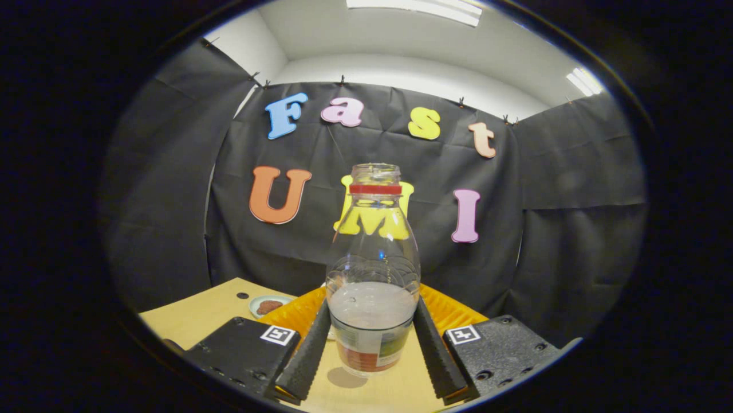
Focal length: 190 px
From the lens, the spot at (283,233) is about 0.809 meters away.
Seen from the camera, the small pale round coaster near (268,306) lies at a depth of 0.551 meters.
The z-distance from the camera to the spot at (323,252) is 0.805 meters.
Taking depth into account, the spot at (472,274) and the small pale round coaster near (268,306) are 0.957 meters apart.
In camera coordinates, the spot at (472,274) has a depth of 0.829 meters.
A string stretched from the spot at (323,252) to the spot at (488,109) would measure 1.578 meters.
